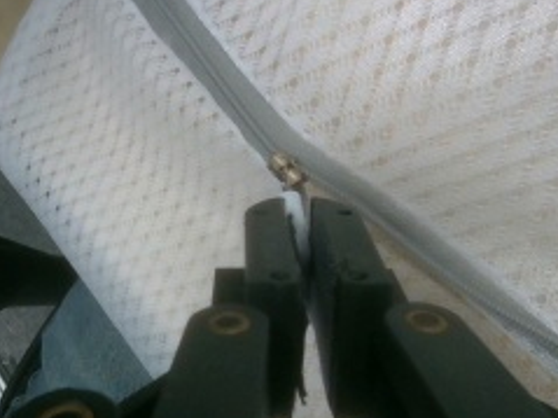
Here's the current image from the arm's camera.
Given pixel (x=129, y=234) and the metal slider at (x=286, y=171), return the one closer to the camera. The metal slider at (x=286, y=171).
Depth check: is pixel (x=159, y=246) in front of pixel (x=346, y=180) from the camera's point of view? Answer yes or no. No.
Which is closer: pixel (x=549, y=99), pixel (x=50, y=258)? Pixel (x=549, y=99).
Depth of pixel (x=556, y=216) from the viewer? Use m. 0.129m.
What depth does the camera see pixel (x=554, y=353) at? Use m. 0.132m.
